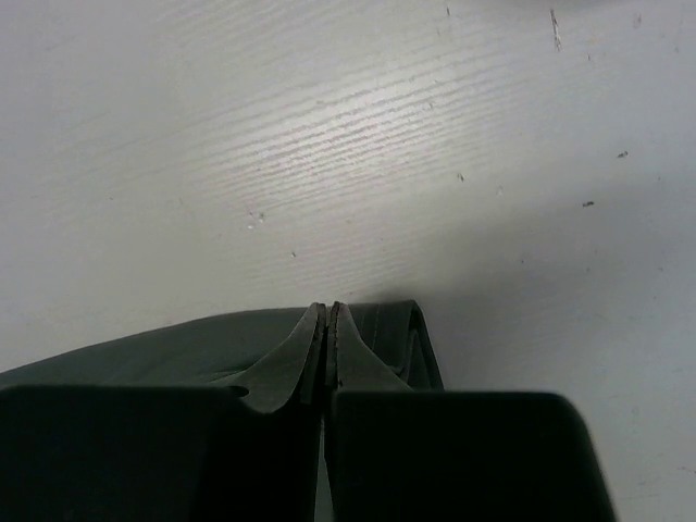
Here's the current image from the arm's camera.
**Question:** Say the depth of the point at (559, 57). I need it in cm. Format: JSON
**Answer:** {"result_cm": 16.4}

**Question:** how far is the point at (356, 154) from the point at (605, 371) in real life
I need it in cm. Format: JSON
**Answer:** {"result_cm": 14.3}

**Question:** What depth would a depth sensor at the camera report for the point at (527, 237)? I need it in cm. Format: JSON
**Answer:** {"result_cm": 17.8}

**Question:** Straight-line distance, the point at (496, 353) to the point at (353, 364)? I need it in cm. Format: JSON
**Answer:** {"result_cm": 12.0}

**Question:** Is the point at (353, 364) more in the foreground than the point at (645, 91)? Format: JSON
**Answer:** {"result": true}

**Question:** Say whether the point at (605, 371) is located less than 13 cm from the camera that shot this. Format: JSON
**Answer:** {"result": false}

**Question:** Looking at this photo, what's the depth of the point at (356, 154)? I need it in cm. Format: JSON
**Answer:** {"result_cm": 18.5}

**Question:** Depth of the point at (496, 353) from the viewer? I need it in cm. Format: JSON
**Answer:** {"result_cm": 19.0}

